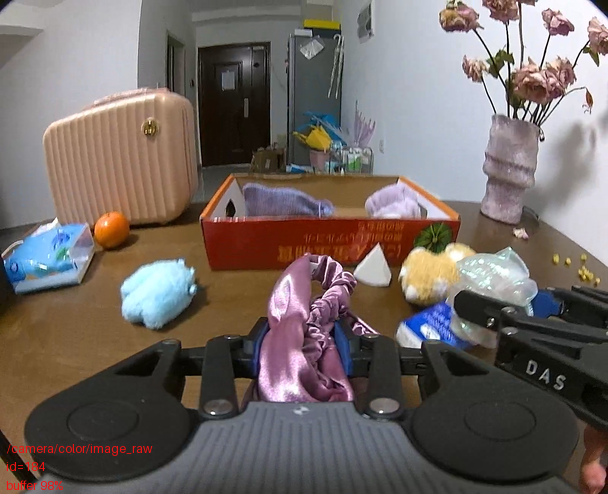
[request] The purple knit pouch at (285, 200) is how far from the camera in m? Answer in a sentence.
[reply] The camera's distance to the purple knit pouch at (285, 200) comes out to 0.398 metres.
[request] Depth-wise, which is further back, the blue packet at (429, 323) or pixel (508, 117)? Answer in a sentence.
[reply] Between pixel (508, 117) and the blue packet at (429, 323), the one that lies farther from the camera is pixel (508, 117).
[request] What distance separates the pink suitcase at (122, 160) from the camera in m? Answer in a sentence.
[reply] From where the picture was taken, the pink suitcase at (122, 160) is about 0.395 metres away.
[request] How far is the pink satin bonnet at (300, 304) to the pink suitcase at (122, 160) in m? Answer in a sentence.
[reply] The actual distance between the pink satin bonnet at (300, 304) and the pink suitcase at (122, 160) is close to 0.443 metres.
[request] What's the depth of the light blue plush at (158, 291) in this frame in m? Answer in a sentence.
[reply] The light blue plush at (158, 291) sits 0.251 metres from the camera.
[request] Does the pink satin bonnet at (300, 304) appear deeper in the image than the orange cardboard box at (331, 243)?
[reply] No
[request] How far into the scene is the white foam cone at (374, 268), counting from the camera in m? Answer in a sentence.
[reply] The scene depth at the white foam cone at (374, 268) is 0.319 metres.
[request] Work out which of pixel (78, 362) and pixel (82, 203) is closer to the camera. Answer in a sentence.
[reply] Of the two, pixel (78, 362) and pixel (82, 203), the one nearest the camera is pixel (78, 362).
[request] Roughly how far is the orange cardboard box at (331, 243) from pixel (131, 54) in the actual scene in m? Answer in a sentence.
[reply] The orange cardboard box at (331, 243) and pixel (131, 54) sit about 2.826 metres from each other.
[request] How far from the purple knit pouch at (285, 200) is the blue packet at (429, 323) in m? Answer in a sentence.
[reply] Going straight from the blue packet at (429, 323) to the purple knit pouch at (285, 200) covers 0.258 metres.
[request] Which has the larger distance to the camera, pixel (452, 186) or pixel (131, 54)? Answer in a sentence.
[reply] Of pixel (452, 186) and pixel (131, 54), the one farther from the camera is pixel (131, 54).
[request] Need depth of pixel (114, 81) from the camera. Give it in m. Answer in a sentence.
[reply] From the lens, pixel (114, 81) is about 1.861 metres away.
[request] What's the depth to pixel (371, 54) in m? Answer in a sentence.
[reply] In this image, the depth of pixel (371, 54) is roughly 1.723 metres.
